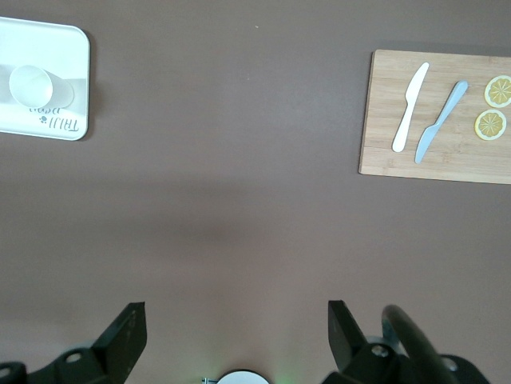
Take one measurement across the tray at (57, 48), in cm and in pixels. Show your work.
Real size: about 22.2 cm
Opposite edges: (42, 136), (45, 23)
Apparent size = sqrt((45 - 42)^2 + (136 - 23)^2) = 113 px
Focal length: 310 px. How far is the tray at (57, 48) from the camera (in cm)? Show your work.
Distance from the camera = focal length * real size / apparent size = 310 * 22.2 / 113 = 60.9 cm
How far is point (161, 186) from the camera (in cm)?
65.4
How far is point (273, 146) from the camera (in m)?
0.63
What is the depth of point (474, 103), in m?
0.60
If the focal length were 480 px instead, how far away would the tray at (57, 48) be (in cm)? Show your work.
Distance from the camera = focal length * real size / apparent size = 480 * 22.2 / 113 = 94.3 cm
